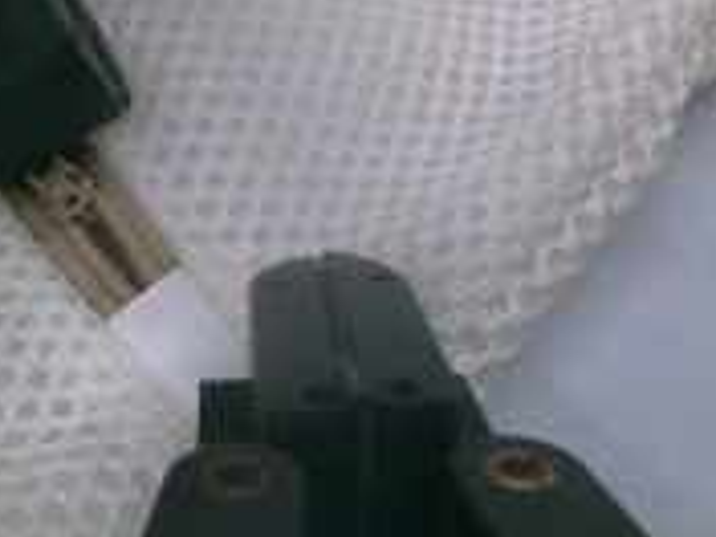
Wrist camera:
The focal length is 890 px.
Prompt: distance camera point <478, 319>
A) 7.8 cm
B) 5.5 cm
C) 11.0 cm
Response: C)

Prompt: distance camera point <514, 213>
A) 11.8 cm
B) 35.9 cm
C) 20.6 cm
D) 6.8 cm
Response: A)

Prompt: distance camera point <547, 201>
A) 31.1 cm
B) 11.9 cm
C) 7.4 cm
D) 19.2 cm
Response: B)

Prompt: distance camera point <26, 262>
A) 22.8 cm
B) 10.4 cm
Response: B)

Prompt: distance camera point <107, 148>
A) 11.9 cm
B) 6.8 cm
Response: A)

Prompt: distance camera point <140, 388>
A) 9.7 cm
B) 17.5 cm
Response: A)

